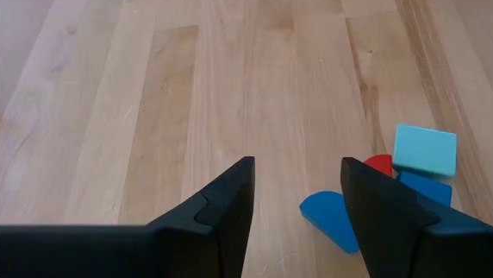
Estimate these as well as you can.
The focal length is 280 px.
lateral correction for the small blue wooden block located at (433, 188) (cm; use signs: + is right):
8.3
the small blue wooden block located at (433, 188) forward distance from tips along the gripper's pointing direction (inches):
1.7
